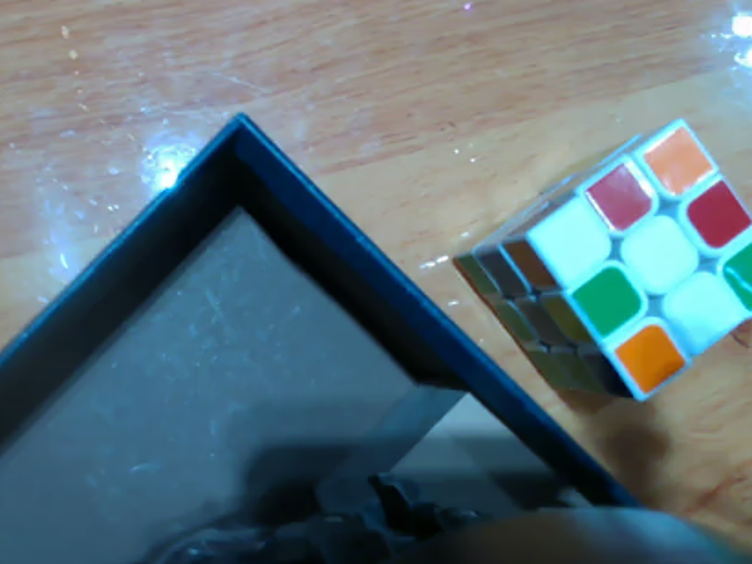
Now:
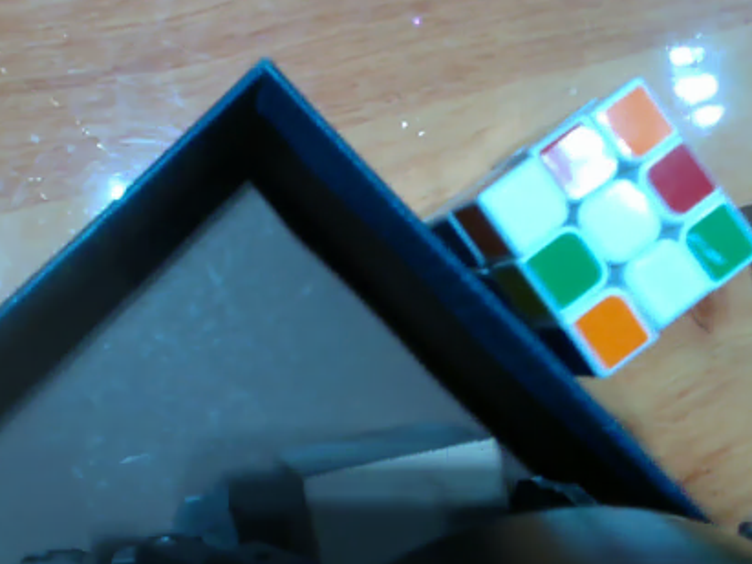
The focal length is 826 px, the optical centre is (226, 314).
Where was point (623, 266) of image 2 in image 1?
[661, 297]
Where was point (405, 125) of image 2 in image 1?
[457, 152]
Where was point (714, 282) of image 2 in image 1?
[748, 312]
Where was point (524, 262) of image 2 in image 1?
[569, 294]
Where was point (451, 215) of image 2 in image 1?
[500, 246]
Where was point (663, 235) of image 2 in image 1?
[700, 268]
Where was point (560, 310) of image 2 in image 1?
[603, 338]
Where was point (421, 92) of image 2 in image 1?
[473, 121]
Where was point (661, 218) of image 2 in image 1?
[699, 252]
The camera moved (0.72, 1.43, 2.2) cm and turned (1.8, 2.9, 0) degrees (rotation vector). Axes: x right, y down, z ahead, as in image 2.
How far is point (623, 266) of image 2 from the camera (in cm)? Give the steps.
Match in image 1: (661, 297)
Lens distortion: small
Corrected for the turn = (661, 297) rotated by (-1.8, -2.9, 0) degrees = (609, 323)
Shift in y = 323 - 266 = 57 px
Pixels from centre = 323 - 314 = 9 px
Depth = (focal length * move down - pixels from centre * move ahead) / shift = (826 * 1.43 - 9 * 2.2) / 57 = (1181.18 - 19.8) / 57 = 1161.38 / 57 = 20.4 cm
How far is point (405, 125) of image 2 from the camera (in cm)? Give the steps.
Match in image 1: (457, 152)
Lens distortion: small
Corrected for the turn = (457, 152) rotated by (-1.8, -2.9, 0) degrees = (411, 181)
Shift in y = 181 - 125 = 56 px
Pixels from centre = 181 - 314 = -133 px
Depth = (focal length * move down - pixels from centre * move ahead) / shift = (826 * 1.43 - (-133) * 2.2) / 56 = (1181.18 - (-292.6)) / 56 = 1473.78 / 56 = 26.3 cm
